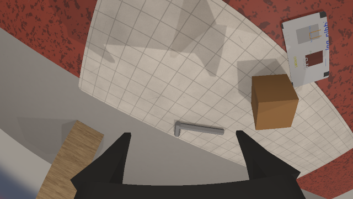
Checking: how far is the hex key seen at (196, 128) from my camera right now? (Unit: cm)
~25.8 cm

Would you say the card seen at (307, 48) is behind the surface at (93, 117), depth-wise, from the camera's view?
Nope

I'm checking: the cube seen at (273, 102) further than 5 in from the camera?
Yep

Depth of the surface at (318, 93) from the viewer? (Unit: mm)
~186 mm

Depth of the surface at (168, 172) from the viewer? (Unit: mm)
~2180 mm

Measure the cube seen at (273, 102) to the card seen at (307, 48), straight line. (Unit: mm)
~73 mm

